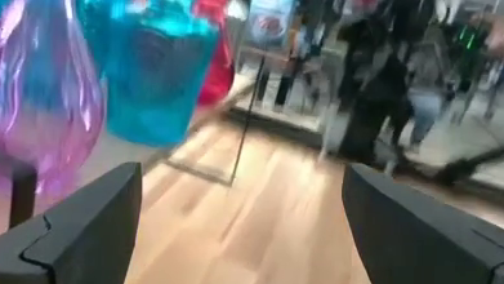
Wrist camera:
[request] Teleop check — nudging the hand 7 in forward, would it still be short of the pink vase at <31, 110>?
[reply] No
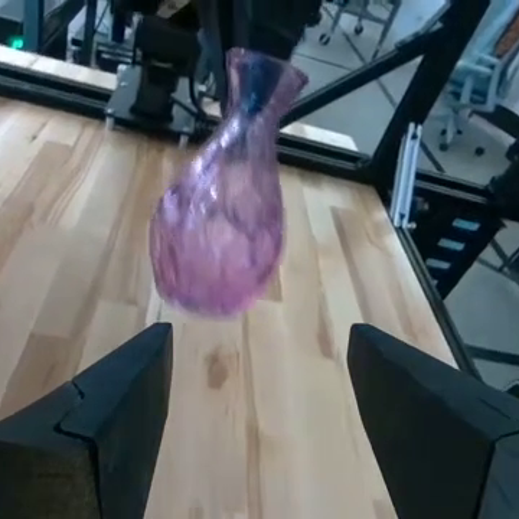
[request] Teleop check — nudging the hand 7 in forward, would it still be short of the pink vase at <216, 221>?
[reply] No
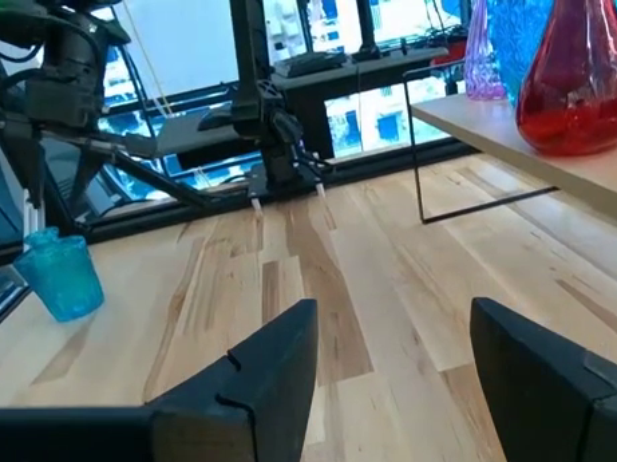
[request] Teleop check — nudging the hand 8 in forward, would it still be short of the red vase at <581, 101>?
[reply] No
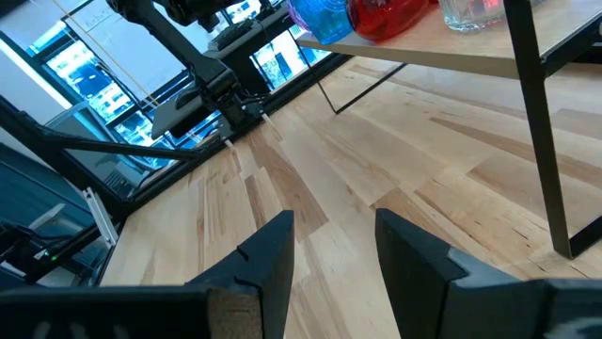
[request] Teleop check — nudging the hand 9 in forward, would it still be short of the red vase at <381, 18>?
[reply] No
